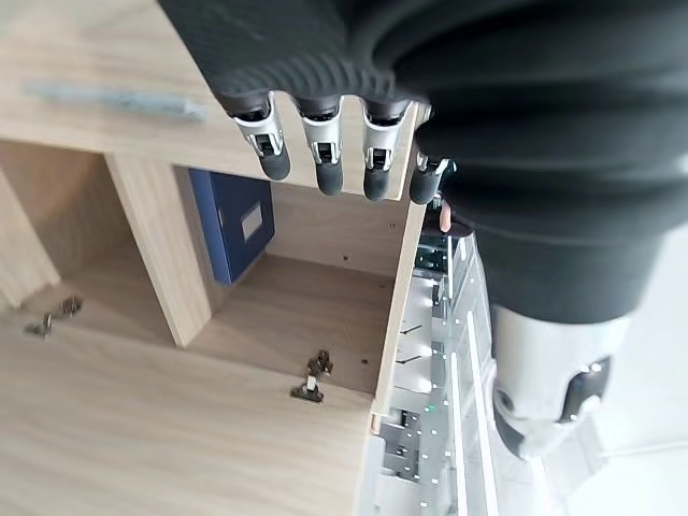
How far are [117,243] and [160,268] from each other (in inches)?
13.27

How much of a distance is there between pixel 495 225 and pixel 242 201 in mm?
628

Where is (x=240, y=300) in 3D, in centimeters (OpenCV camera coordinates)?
(-22.4, 4.7, 66.5)

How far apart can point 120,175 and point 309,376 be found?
0.385 metres

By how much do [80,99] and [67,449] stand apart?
0.466m

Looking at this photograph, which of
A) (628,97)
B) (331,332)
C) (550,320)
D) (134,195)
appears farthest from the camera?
(331,332)

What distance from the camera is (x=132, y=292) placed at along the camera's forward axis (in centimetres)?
65.7

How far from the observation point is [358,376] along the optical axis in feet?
1.857

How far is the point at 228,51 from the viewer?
2.77 inches

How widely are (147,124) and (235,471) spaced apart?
0.442 m

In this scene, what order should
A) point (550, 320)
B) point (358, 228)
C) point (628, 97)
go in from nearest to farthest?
point (628, 97) → point (550, 320) → point (358, 228)

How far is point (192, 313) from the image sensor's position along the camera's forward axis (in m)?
0.601

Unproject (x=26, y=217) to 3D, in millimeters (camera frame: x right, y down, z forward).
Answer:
(-628, -114, 642)

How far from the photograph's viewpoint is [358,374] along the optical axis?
0.569 meters

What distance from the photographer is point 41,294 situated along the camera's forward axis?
64.7 centimetres

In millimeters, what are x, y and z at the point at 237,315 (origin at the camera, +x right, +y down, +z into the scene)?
(-221, 74, 639)

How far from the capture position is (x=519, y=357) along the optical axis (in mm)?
74

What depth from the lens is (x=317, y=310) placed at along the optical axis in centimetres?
66.1

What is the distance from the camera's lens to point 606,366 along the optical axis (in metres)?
0.069

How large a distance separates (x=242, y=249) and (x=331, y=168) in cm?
52.5

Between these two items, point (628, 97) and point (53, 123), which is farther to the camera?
point (53, 123)

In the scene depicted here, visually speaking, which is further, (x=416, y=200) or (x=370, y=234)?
(x=370, y=234)

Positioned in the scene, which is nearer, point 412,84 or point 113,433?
point 412,84
